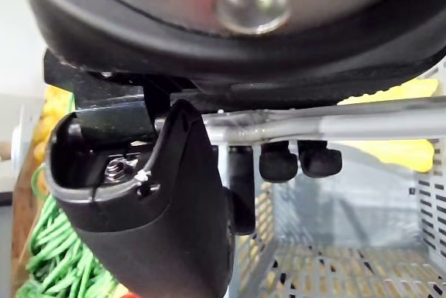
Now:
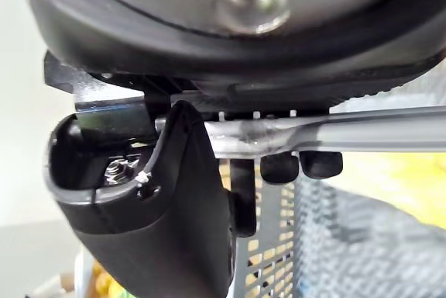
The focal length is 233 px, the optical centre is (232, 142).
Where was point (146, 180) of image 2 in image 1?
moved
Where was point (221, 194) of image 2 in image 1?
on the gripper
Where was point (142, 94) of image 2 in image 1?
moved
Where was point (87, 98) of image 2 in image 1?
moved
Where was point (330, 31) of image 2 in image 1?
on the gripper
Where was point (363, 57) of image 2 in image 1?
on the gripper
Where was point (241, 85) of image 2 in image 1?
on the gripper
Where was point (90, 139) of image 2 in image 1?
on the gripper
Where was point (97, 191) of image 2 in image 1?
on the gripper
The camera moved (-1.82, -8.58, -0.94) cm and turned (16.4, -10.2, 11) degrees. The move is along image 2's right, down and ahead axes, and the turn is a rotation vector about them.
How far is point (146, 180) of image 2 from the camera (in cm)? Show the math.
Same point in image 1: it moved, so can't triangulate
Depth by eye ~ 5.2 cm
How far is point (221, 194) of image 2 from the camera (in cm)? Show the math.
Same point in image 1: it moves with the camera, so can't triangulate
Depth by eye ~ 8.2 cm
